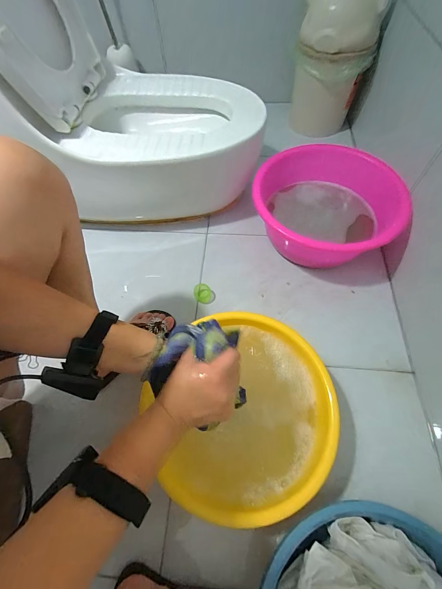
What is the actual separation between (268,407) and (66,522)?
1.266 ft

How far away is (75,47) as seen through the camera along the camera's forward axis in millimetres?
721

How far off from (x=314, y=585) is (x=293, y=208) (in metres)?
0.788

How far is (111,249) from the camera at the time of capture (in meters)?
0.835

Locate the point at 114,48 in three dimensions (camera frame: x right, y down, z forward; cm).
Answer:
(-40.5, -93.1, 102.1)

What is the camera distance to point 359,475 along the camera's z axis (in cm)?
52.9

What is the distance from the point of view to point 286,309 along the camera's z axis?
72.0 centimetres

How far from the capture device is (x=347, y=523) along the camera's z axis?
44.5cm

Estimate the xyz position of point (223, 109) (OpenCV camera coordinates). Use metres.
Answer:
(0.008, -0.541, 0.790)

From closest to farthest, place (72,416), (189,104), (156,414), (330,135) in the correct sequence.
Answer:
(156,414), (72,416), (189,104), (330,135)

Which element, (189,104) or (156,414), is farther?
(189,104)

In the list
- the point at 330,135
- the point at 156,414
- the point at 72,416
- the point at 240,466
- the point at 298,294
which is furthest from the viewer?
the point at 330,135

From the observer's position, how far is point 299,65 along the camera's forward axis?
856 millimetres

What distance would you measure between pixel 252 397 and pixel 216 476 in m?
0.150

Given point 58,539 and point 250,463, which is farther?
point 250,463

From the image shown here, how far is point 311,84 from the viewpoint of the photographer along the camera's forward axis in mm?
927

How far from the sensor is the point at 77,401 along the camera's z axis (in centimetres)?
62.8

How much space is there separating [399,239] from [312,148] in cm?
35.1

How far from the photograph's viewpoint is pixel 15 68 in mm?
554

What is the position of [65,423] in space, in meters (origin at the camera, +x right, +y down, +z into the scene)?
(-0.349, 0.289, 0.603)

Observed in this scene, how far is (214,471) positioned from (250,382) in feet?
0.563

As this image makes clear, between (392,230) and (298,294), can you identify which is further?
(298,294)

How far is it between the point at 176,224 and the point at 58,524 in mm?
777
